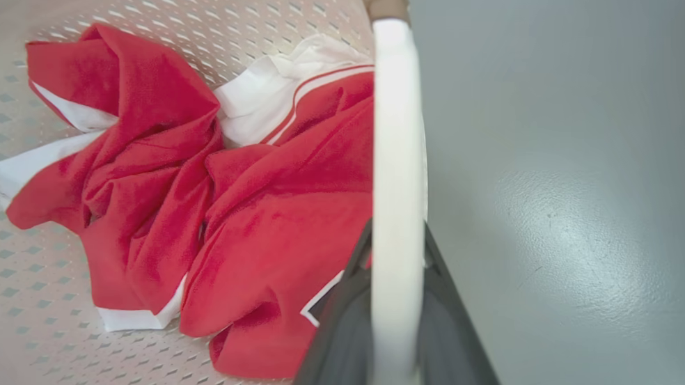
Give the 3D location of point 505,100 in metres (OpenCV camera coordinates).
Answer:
(0.097, -0.055, 0.194)

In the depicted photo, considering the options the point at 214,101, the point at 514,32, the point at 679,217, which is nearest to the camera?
the point at 679,217

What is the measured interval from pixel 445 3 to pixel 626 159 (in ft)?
0.46

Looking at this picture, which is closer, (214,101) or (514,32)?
(514,32)

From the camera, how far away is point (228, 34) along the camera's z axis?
20.0cm

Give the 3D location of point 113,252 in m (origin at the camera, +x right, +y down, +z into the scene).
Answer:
(-0.145, 0.038, 0.231)

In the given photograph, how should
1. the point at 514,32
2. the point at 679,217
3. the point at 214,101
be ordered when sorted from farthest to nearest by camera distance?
the point at 214,101
the point at 514,32
the point at 679,217

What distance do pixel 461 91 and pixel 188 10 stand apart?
157mm

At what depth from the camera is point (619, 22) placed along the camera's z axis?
0.17 metres

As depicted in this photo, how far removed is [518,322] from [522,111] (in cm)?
12.6

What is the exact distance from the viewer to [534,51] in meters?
0.19

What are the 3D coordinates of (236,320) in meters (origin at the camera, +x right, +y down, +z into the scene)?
(-0.059, 0.073, 0.199)

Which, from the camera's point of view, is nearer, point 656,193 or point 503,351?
point 656,193

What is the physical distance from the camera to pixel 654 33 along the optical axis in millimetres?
163

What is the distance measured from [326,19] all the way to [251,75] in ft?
0.25

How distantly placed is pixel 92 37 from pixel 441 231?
23.1cm

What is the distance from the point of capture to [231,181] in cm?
22.1

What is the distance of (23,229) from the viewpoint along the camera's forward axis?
23.7 cm

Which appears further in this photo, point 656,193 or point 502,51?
point 502,51

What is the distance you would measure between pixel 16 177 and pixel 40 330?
0.10 m

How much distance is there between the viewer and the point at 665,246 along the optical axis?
0.524 ft

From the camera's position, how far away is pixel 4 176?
22.1cm

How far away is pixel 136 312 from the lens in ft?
0.82
